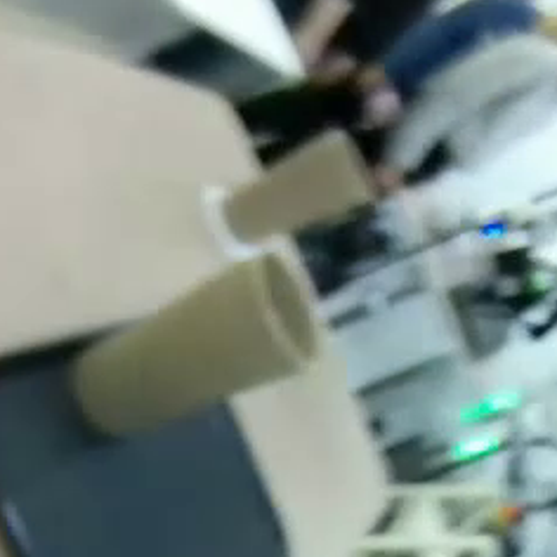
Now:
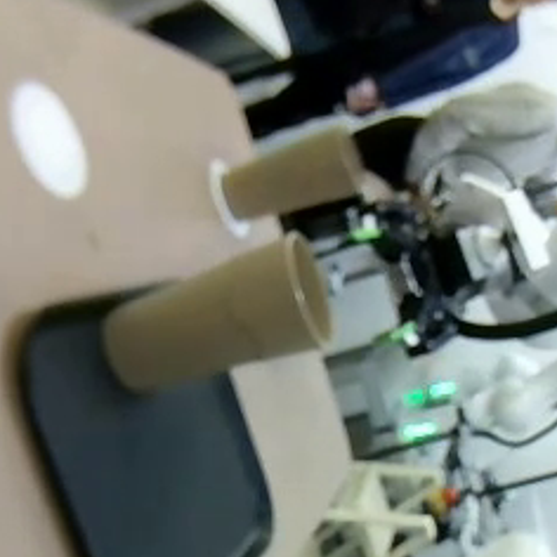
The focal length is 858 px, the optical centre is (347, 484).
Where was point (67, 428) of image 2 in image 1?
[29, 484]
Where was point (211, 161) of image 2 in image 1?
[205, 189]
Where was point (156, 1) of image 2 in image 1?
[157, 32]
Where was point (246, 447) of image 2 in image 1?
[257, 483]
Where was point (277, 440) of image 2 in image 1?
[296, 471]
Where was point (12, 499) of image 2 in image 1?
out of view
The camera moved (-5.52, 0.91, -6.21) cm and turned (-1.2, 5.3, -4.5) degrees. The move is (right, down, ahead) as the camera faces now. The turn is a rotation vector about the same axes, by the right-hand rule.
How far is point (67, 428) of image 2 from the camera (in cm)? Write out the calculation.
In image 1: (29, 484)
Lens distortion: too large to triangulate
Depth ≈ 54.7 cm
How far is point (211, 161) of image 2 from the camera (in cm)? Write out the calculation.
In image 1: (205, 189)
Lens distortion: too large to triangulate
Depth ≈ 95.8 cm
